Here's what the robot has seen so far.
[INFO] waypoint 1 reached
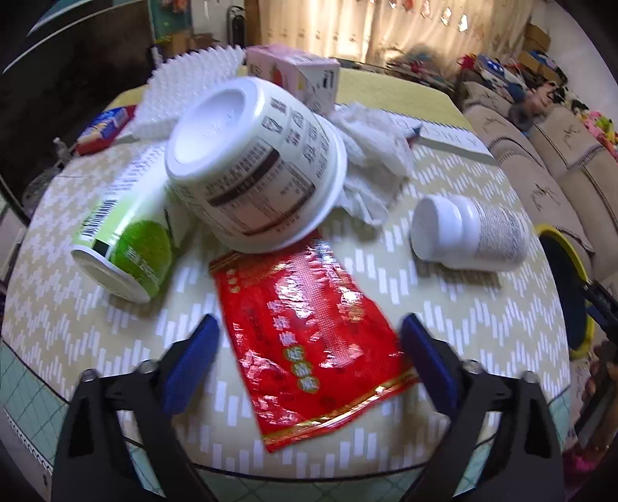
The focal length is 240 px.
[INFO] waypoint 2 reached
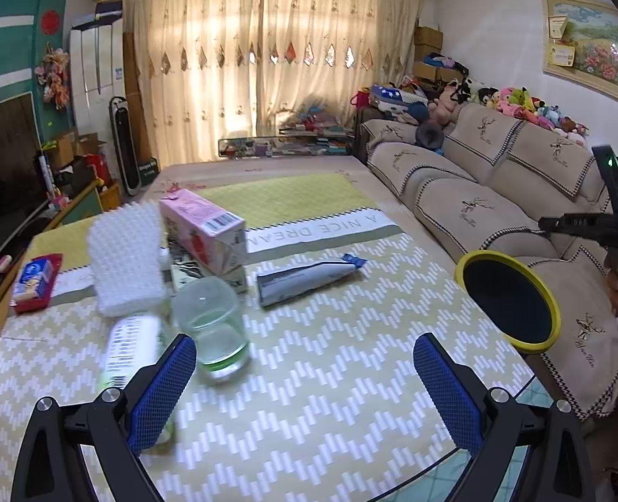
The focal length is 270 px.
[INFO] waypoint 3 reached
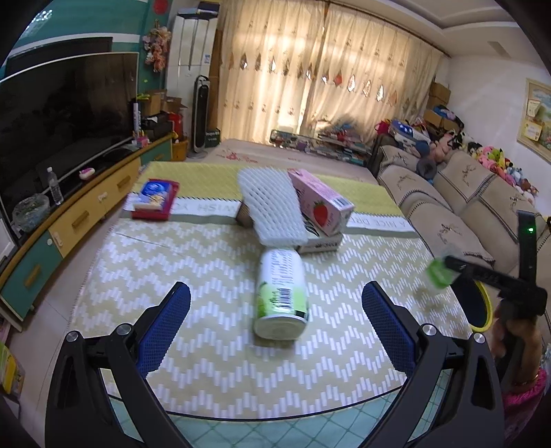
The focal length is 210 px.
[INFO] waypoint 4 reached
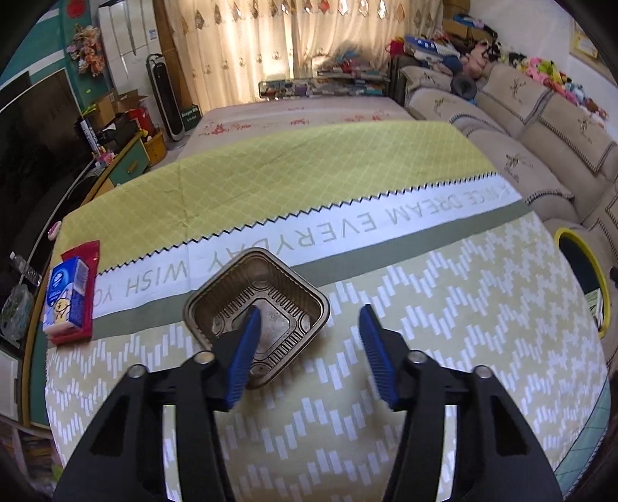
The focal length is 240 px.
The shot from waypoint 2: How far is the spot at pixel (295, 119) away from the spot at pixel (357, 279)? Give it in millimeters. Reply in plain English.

That's roughly 2622 millimetres.

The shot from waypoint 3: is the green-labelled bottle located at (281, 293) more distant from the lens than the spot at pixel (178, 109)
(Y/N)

N

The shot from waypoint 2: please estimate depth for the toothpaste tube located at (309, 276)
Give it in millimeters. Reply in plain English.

Around 274 millimetres.

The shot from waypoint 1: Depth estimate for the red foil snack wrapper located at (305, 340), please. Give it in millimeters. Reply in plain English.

The depth is 100 millimetres.

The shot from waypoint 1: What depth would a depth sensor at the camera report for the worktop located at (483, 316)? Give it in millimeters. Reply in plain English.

That's 116 millimetres.

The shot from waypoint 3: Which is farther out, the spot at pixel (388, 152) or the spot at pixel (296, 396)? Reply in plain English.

The spot at pixel (388, 152), I'd say.

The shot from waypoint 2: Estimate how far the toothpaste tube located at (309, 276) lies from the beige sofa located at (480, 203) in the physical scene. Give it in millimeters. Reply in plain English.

They're about 1175 millimetres apart.

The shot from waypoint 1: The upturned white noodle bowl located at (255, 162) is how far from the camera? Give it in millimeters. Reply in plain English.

81 millimetres or so.

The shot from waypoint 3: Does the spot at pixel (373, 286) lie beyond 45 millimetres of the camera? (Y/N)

Y

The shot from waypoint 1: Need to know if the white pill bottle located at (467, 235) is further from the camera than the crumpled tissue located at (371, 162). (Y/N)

N

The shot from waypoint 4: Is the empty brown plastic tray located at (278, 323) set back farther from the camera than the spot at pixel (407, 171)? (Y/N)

N

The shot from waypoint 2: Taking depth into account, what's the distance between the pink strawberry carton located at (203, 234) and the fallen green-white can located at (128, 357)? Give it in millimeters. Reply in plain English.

Straight line: 124 millimetres.

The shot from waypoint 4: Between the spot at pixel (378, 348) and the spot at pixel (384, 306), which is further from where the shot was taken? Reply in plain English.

The spot at pixel (384, 306) sits farther back.

